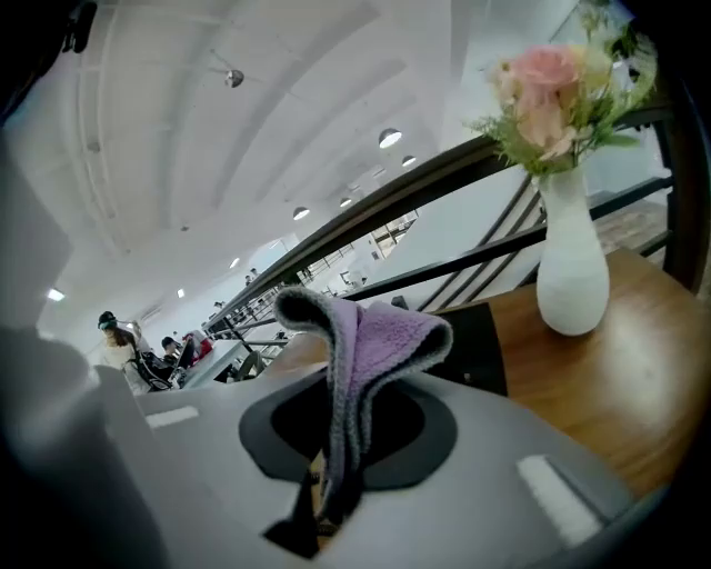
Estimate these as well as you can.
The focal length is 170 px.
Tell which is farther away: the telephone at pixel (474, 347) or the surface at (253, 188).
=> the surface at (253, 188)
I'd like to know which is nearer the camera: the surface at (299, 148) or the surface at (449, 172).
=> the surface at (449, 172)
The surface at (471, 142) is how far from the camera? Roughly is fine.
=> roughly 0.26 m
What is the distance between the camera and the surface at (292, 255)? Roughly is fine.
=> roughly 0.62 m
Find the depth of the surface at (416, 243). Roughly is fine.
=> roughly 1.80 m
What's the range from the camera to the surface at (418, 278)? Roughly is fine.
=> roughly 0.47 m
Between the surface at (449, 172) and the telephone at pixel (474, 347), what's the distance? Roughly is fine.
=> roughly 0.36 m
